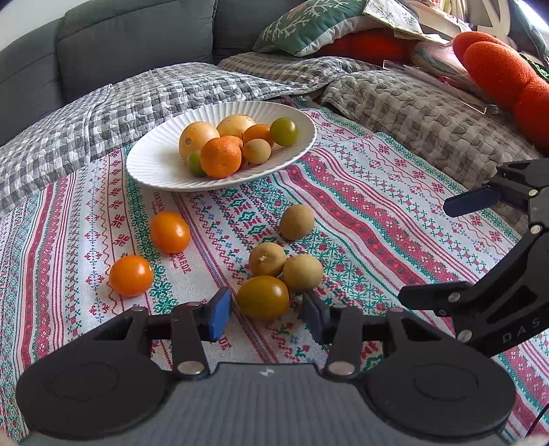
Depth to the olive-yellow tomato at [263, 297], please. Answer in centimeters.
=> approximately 14.8 centimeters
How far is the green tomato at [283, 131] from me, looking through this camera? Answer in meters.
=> approximately 0.240 meters
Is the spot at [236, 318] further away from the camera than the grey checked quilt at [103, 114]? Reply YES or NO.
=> NO
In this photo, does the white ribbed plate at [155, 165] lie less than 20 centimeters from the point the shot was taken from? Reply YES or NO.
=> NO
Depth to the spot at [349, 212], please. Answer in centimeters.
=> approximately 21.9 centimeters
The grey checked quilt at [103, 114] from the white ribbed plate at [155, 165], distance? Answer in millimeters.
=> approximately 226 millimeters
